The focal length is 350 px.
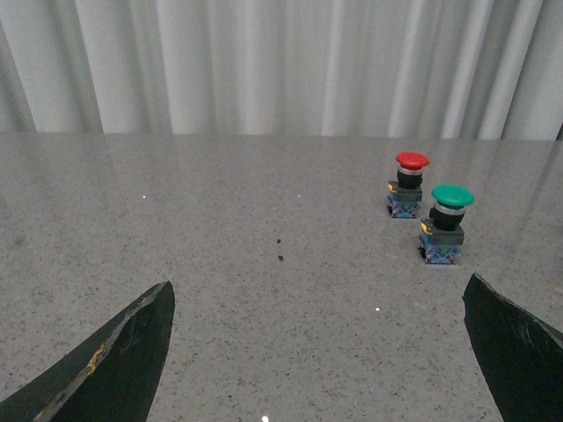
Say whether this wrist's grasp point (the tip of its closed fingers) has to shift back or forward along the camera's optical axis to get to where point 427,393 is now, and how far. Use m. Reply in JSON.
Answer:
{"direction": "forward", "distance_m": 0.131}

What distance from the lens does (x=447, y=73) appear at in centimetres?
68.9

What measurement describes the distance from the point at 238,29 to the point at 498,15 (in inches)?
18.69

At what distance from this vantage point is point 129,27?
67.2 centimetres

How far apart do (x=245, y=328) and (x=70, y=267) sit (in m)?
0.20

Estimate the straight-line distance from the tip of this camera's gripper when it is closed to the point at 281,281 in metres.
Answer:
0.23

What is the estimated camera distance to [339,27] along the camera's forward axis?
0.64 meters

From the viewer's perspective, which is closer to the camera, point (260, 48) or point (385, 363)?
point (385, 363)

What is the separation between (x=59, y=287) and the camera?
1.068 ft

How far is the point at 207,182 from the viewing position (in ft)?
1.75

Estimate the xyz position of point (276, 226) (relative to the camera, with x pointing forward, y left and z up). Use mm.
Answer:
(421, 5, -12)

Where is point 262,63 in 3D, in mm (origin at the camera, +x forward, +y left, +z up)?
(681, 36, 297)

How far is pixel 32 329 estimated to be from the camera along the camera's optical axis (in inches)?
11.05

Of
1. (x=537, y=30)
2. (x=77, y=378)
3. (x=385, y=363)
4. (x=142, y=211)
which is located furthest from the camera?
(x=537, y=30)

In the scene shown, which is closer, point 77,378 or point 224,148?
point 77,378

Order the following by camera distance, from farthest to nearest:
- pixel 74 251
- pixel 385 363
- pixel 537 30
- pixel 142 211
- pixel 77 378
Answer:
1. pixel 537 30
2. pixel 142 211
3. pixel 74 251
4. pixel 385 363
5. pixel 77 378

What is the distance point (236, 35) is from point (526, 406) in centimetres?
71.4

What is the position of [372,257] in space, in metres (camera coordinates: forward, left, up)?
(0.368, -0.096, -0.043)

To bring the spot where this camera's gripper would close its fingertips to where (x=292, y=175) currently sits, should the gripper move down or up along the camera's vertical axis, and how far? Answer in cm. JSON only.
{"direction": "up", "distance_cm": 8.6}

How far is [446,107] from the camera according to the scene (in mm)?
713

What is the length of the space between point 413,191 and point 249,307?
0.808 feet

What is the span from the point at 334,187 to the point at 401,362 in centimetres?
30.1

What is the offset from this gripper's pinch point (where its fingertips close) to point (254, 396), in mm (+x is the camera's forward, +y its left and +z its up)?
(129, 26, -98)

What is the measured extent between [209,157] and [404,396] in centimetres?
50.3

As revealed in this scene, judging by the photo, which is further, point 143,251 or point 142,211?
point 142,211

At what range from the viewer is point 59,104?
73.1 centimetres

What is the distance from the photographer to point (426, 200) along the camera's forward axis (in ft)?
1.58
